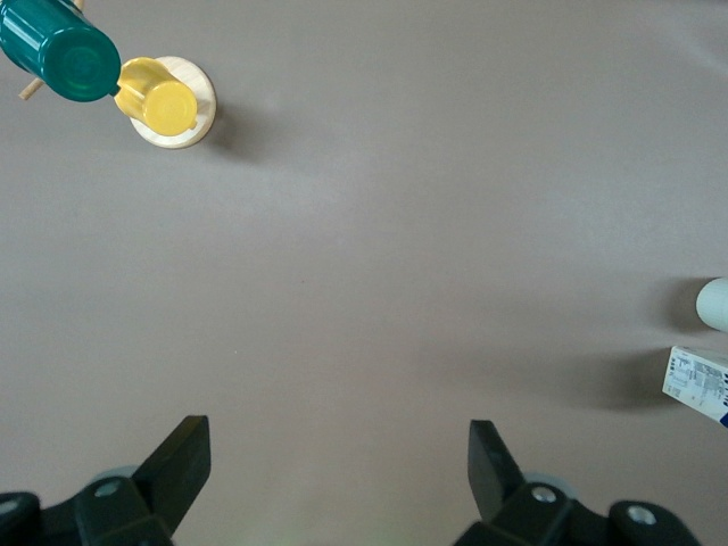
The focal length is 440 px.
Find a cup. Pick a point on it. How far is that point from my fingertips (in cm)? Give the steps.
Where the fingertips would meet: at (339, 444), depth ≈ 16.4 cm
Cup: at (152, 97), depth ≈ 49.1 cm
Ahead = object depth − fingertip depth = 49.1 − 16.4 = 32.7 cm
Right of the fingertips ≈ -23.1 cm
Down from the fingertips ≈ -26.5 cm
Straight-line distance = √(ahead² + right² + down²) = √(32.7² + (-23.1)² + (-26.5)²) = 48.0 cm
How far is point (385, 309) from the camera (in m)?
0.67
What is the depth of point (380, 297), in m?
0.67
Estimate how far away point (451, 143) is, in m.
0.64
